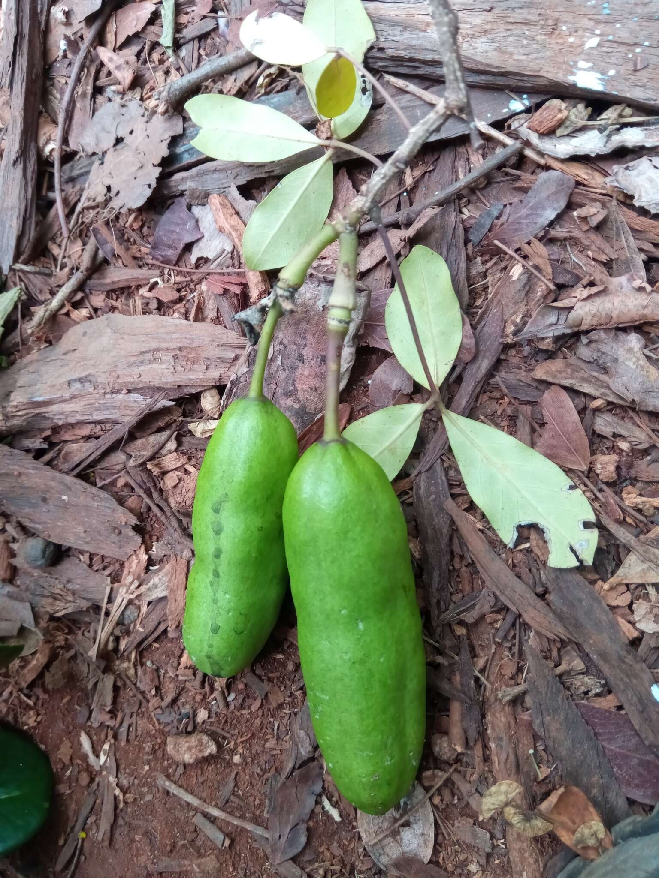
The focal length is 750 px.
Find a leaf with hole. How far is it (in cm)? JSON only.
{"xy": [523, 490], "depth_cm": 26.3}
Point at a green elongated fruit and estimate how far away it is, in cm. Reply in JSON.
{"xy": [358, 622], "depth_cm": 23.8}
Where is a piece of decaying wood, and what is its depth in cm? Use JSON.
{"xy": [368, 138], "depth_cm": 29.9}
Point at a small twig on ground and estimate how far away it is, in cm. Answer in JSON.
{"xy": [447, 191], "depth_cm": 28.9}
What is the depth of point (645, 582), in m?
0.26
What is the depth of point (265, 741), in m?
0.30
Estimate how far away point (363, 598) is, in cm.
23.7
